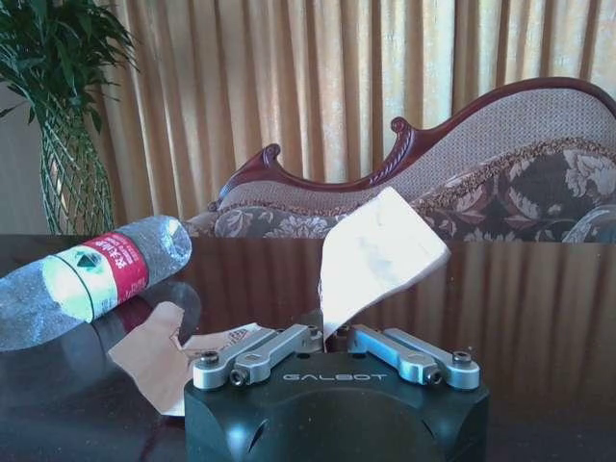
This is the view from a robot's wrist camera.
Operator: Estimate the distance from the camera to the surface at [559, 202].
Robot: 1.18 metres
Operator: Estimate how far the surface at [202, 14] lies from the surface at [370, 141] in the physical scene.
Robot: 1.20 metres
Operator: Find the depth of the surface at [77, 180].
Robot: 1.83 metres
Operator: Depth to the surface at [202, 14], please.
Robot: 2.14 metres
